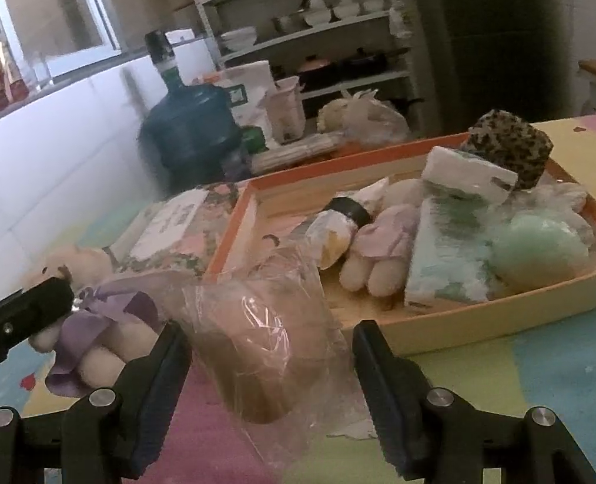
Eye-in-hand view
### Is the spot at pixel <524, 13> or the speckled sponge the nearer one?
speckled sponge

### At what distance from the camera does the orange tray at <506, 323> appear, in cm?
17.6

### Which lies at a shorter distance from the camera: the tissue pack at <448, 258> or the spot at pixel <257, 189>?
tissue pack at <448, 258>

